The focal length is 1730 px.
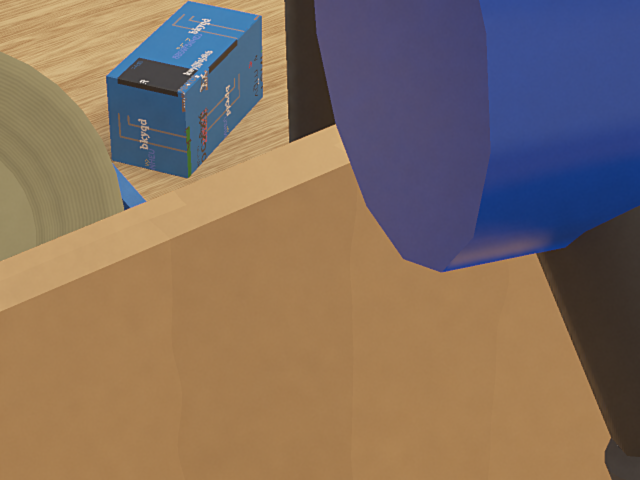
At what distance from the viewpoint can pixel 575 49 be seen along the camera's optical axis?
241 millimetres

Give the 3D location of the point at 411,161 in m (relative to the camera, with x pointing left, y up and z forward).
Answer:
(-0.014, 0.012, 0.274)

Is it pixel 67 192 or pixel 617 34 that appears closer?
pixel 617 34

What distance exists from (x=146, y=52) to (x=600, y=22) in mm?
1077

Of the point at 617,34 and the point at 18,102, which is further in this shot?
the point at 18,102

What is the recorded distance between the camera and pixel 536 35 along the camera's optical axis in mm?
238

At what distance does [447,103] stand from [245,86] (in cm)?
110.6

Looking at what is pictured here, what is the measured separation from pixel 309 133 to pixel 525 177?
0.392 m

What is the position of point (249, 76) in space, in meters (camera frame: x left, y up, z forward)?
(0.055, 0.128, 1.356)

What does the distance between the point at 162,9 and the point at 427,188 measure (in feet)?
4.189

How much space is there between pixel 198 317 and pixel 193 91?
772mm

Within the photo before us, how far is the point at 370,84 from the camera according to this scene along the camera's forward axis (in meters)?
0.286

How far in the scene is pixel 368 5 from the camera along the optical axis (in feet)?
0.917

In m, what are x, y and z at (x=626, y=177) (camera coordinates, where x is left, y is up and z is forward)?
(-0.045, 0.009, 0.256)

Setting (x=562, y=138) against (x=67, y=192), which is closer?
(x=562, y=138)

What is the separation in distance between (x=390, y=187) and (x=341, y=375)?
0.280 metres

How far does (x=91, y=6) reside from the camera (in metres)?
1.525

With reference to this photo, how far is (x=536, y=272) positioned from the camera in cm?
60.6

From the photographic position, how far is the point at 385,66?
0.277 m

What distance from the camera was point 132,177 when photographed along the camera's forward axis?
50.89 inches

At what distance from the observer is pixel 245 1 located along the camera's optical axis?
5.037 ft
